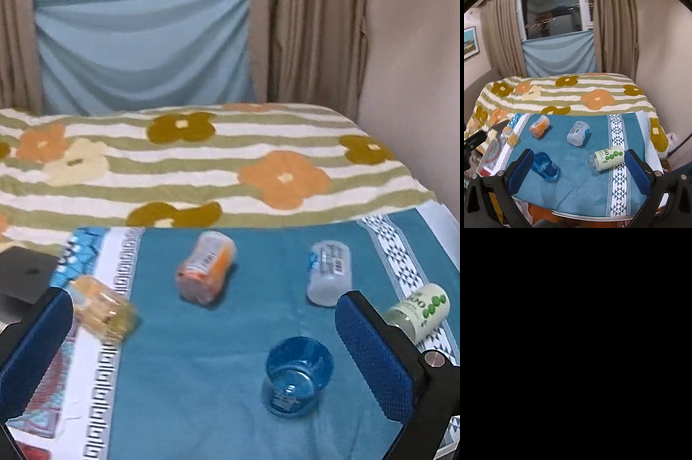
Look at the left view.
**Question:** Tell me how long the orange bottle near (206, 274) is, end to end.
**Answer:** 10.1 centimeters

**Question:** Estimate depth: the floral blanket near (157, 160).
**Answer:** 102.4 centimeters

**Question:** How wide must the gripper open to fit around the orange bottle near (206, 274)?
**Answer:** 5.8 centimeters

